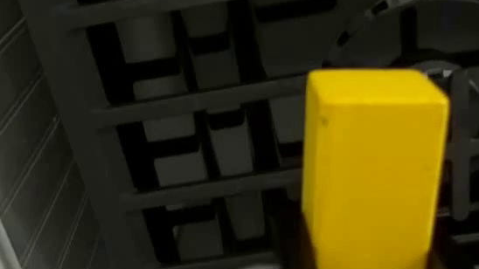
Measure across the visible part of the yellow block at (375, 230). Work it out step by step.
Actual span ≈ 2.8 cm
Endpoints: (308, 228), (431, 233)
Apparent span = √((431 - 308)² + (233 - 228)²) = 123 px
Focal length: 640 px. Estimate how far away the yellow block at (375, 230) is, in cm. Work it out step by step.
Distance = focal length · actual span / apparent span = 640 · 2.8 / 123 = 14.6 cm
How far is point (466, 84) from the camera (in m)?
0.308
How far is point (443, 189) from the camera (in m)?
0.346
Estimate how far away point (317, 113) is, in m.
0.142
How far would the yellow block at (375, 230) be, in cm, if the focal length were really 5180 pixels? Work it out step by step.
Distance = focal length · actual span / apparent span = 5180 · 2.8 / 123 = 117.9 cm
